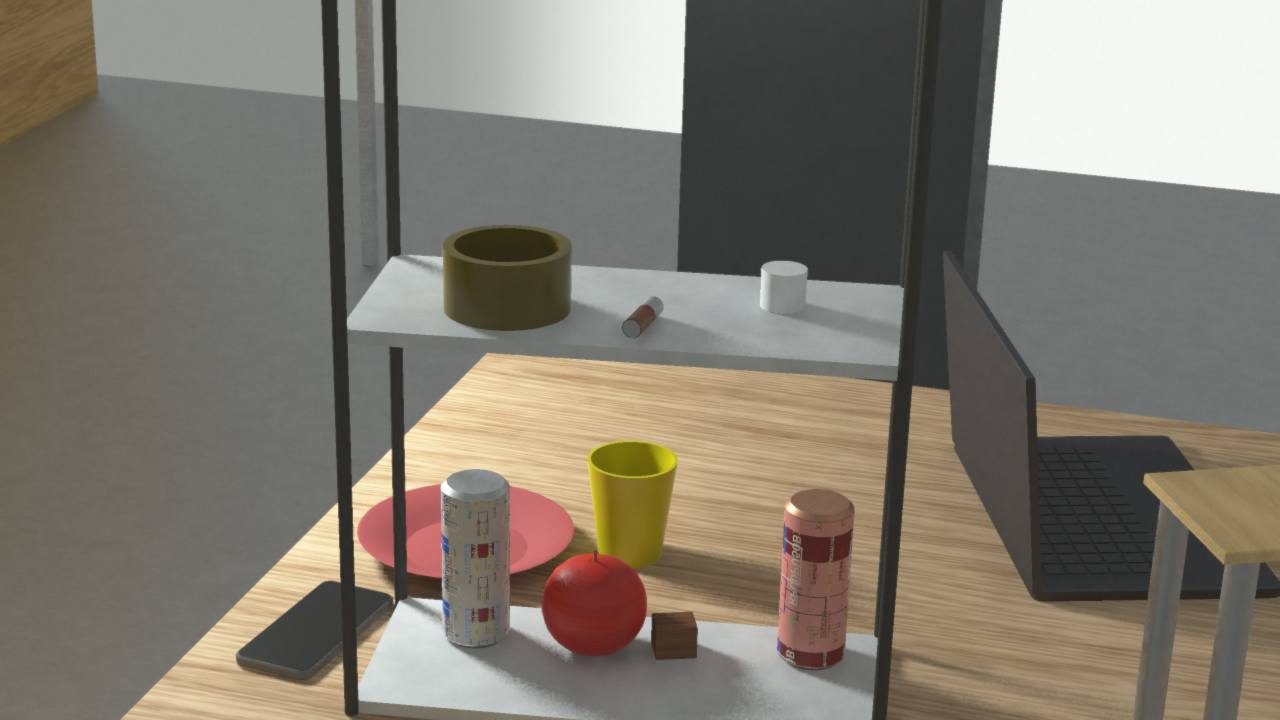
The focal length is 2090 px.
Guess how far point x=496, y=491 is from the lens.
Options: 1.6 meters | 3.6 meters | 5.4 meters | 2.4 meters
1.6 meters
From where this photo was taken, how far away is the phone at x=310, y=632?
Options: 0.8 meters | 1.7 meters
1.7 meters
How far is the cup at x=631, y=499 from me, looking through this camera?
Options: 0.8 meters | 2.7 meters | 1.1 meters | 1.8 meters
1.8 meters
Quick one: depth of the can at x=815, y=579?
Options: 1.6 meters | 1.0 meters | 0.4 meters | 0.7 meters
1.6 meters
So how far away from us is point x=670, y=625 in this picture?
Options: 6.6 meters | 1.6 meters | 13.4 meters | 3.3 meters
1.6 meters
